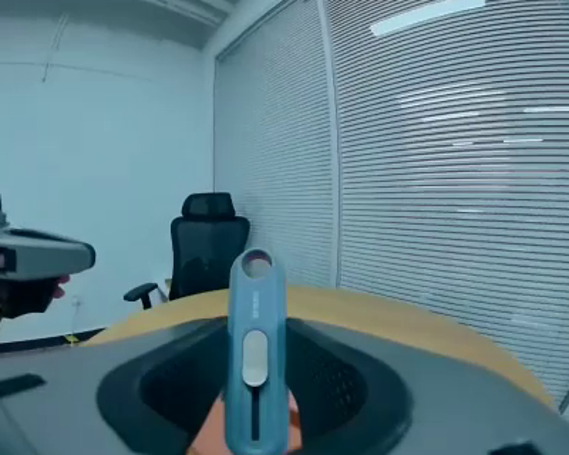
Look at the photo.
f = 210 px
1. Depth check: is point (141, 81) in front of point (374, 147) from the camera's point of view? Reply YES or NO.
NO
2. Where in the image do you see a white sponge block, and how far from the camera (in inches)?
This photo doesn't show any white sponge block.
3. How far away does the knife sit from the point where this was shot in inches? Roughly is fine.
Roughly 4 inches
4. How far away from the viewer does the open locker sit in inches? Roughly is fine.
I don't see any open locker in this image.
